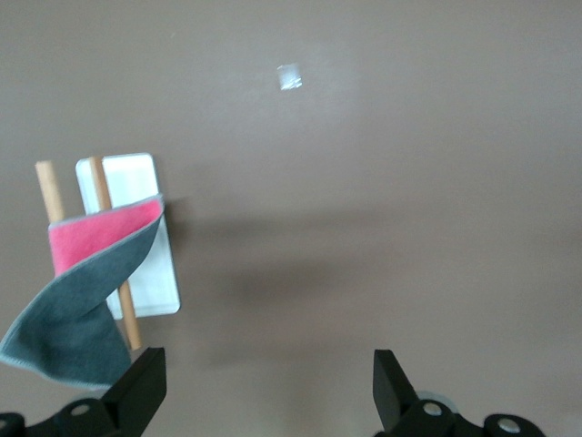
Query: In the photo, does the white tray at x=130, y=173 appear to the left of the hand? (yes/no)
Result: yes
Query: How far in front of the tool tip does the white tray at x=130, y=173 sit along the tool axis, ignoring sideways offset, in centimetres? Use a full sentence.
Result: For the fingertips to be even with the white tray at x=130, y=173, the arm must advance 33.8 cm.
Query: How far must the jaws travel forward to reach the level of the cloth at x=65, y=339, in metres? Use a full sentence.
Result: In the pointing direction, the distance still to close between the jaws and the cloth at x=65, y=339 is 0.203 m.
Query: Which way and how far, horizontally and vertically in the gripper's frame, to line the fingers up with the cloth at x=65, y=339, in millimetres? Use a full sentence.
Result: Aligning the claw with the cloth at x=65, y=339 in the end effector's frame takes 234 mm to the left and 81 mm down.
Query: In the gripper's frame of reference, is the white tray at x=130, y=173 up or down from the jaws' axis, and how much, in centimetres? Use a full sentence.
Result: For the arm to point straight at the white tray at x=130, y=173, its up/down shift in the gripper's frame is 10.2 cm up.
